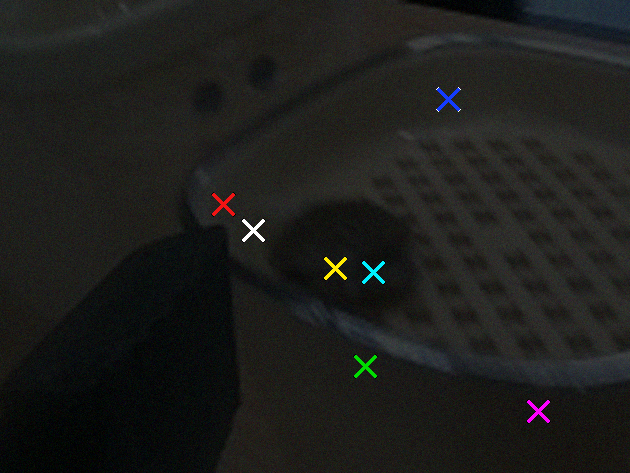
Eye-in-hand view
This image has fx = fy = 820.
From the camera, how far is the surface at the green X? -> 7 in
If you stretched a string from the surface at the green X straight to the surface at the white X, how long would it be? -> 3 in
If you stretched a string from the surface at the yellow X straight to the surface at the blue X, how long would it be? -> 4 in
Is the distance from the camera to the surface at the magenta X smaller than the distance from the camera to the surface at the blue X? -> yes
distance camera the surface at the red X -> 9 in
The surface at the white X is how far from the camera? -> 9 in
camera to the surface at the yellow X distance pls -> 8 in
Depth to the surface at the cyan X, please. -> 8 in
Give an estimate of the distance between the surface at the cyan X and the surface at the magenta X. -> 3 in
